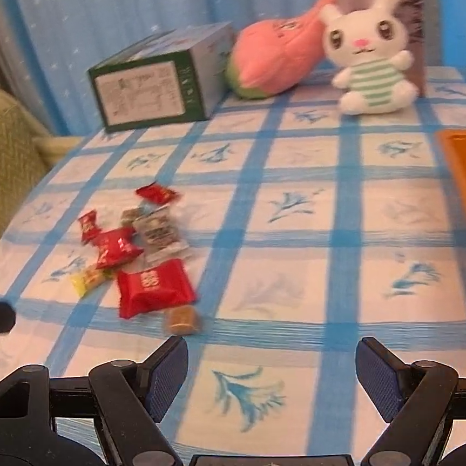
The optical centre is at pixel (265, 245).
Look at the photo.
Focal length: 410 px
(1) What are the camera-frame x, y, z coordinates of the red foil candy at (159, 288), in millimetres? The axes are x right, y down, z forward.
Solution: (-95, 34, 335)
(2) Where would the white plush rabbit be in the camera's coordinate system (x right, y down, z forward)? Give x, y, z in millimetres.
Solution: (133, -288, 501)
